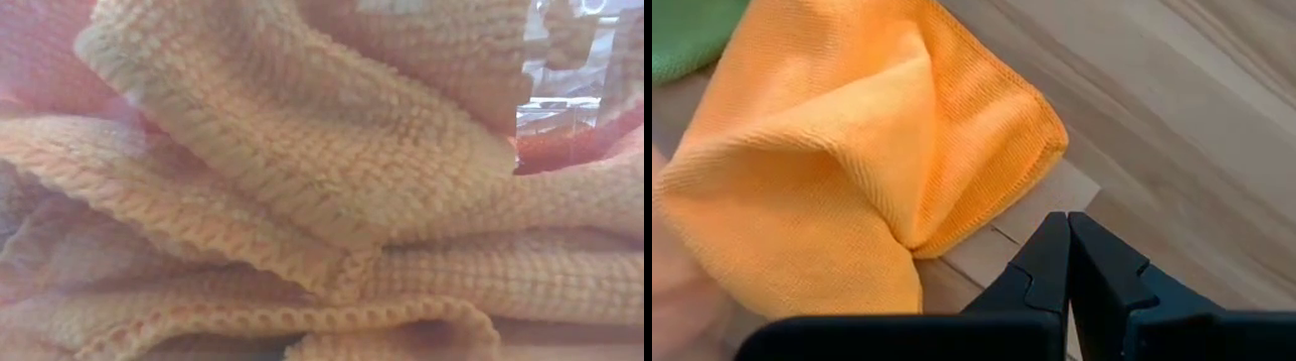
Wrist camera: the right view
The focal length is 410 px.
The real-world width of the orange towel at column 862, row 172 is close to 17.4 centimetres.
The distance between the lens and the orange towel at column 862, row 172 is 16.8 centimetres.
